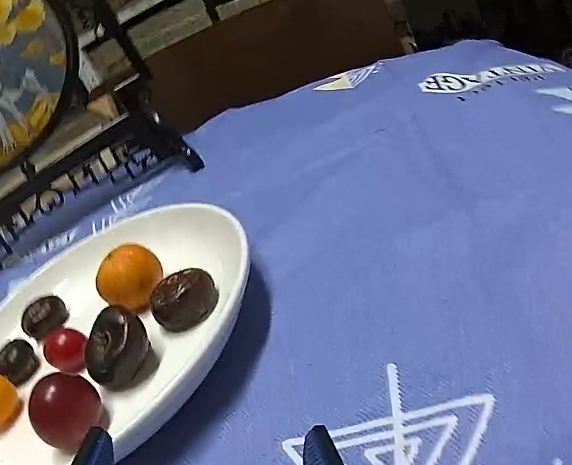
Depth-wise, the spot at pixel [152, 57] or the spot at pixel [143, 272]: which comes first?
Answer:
The nearer one is the spot at pixel [143, 272].
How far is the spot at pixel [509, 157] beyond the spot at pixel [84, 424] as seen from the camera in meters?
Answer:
I'd say 0.093 meters.
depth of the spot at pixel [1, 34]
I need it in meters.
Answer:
0.458 meters, roughly.
